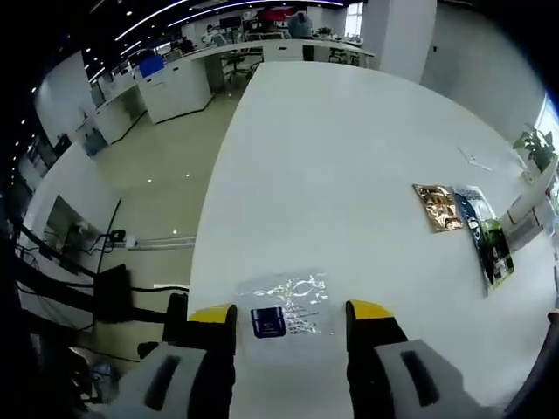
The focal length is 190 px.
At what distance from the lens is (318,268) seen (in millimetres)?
136

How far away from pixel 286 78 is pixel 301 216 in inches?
16.57

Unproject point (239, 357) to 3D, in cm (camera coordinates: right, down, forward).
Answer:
(-3.4, 9.6, 10.2)

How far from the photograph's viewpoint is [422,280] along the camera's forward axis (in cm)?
12.5

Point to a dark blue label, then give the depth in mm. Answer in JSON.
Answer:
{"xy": [269, 323], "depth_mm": 116}

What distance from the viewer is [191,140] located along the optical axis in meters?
1.429

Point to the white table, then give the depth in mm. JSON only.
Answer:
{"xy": [332, 157], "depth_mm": 199}

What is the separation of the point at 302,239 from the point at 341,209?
1.82 inches

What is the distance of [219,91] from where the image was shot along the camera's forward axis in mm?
2104

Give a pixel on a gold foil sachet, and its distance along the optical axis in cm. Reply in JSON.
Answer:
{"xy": [438, 206], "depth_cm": 16.4}

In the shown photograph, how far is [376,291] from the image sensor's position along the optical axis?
4.91 inches

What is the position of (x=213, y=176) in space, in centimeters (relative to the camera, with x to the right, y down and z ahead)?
(-8.1, -4.9, 18.7)

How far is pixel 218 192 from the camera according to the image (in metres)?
0.175

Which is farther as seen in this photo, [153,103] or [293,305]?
[153,103]

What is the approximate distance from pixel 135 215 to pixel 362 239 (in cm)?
148.8

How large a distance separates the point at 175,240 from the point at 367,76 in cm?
121.4

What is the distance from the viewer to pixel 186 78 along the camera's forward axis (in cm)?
133.6

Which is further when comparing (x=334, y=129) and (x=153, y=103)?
(x=153, y=103)

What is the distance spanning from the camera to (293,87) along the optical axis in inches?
12.77

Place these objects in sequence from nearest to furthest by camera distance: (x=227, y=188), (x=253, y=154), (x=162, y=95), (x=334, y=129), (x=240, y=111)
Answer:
(x=227, y=188)
(x=253, y=154)
(x=334, y=129)
(x=240, y=111)
(x=162, y=95)
